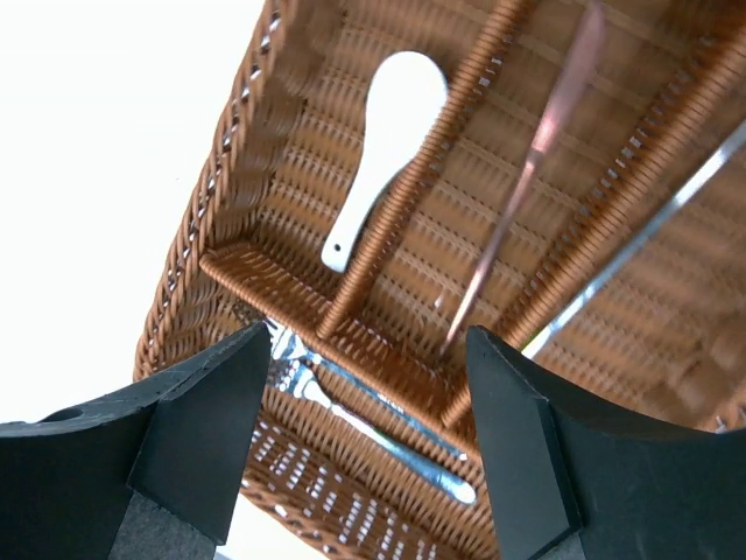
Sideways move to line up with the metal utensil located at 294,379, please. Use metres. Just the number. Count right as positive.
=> -0.058
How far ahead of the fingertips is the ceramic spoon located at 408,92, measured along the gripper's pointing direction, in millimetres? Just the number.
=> 146
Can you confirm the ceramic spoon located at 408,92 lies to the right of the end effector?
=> Yes.
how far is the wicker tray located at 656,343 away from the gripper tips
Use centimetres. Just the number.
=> 19.1
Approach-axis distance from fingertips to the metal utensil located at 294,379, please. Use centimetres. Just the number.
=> 7.1
